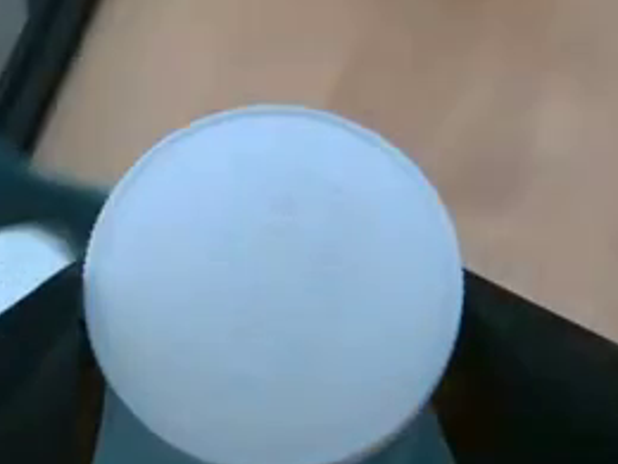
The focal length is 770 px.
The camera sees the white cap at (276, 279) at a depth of 8.8 centimetres.
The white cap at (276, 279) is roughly 4.4 centimetres across.
